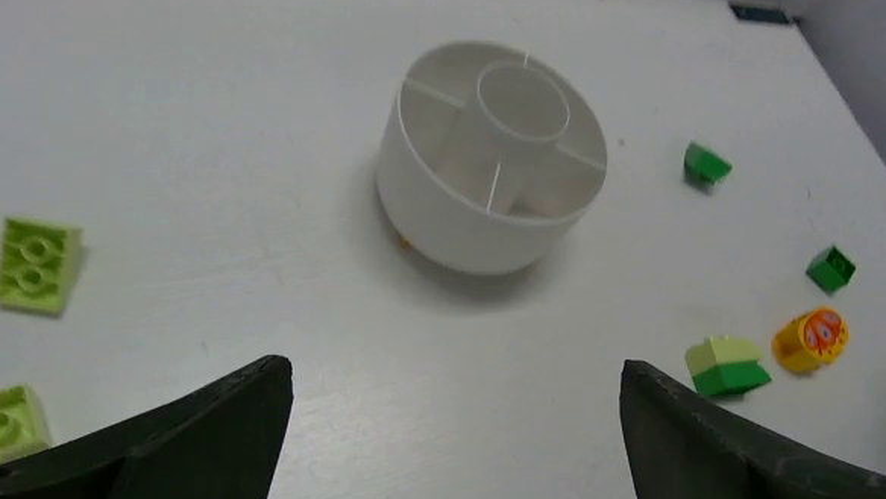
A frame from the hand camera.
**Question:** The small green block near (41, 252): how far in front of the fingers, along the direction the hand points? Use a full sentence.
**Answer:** The forward distance from the fingertips along the tool axis to the small green block near (41, 252) is 154 millimetres.

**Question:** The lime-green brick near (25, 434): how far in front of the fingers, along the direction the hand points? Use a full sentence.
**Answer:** The forward distance from the fingertips along the tool axis to the lime-green brick near (25, 434) is 56 millimetres.

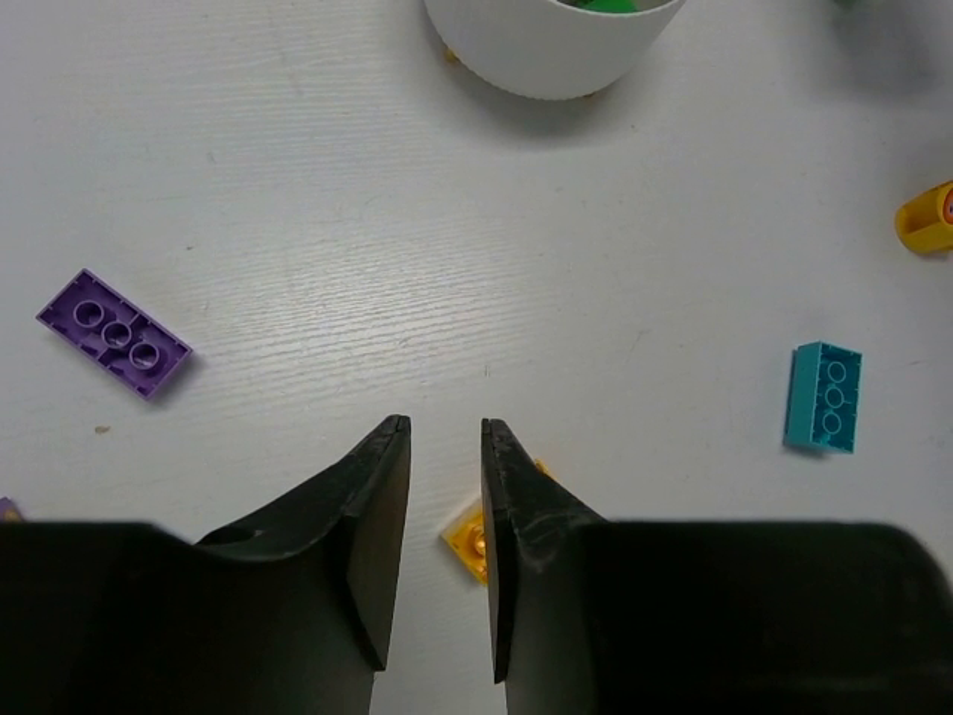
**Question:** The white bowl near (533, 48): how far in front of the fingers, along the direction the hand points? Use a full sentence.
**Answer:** The forward distance from the fingertips along the tool axis to the white bowl near (533, 48) is 232 millimetres.

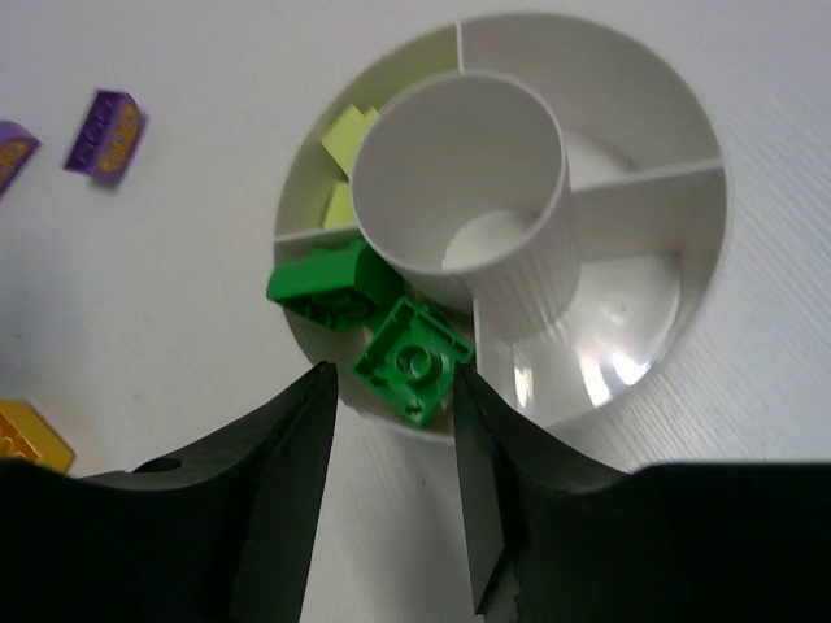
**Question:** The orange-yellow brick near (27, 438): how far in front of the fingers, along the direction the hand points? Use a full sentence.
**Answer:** The forward distance from the fingertips along the tool axis to the orange-yellow brick near (27, 438) is 52 millimetres.

